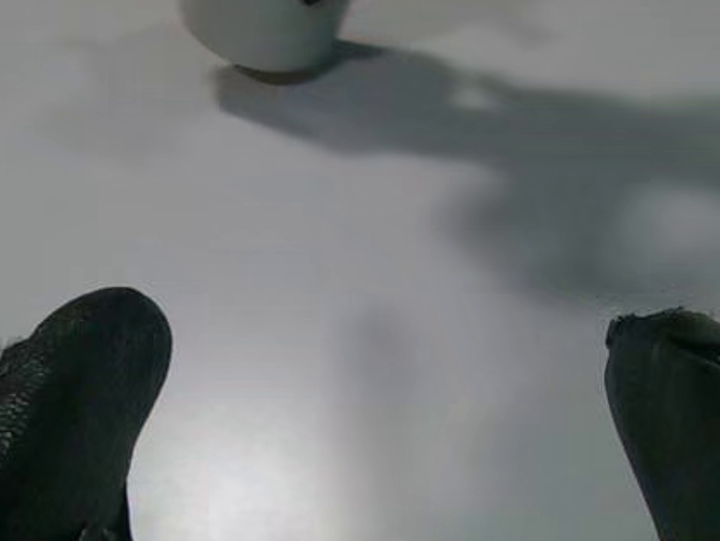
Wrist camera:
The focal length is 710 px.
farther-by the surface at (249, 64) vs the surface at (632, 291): 5 cm.
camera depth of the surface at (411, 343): 27 cm.
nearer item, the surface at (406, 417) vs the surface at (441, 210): The surface at (406, 417).
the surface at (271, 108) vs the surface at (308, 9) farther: The surface at (271, 108).
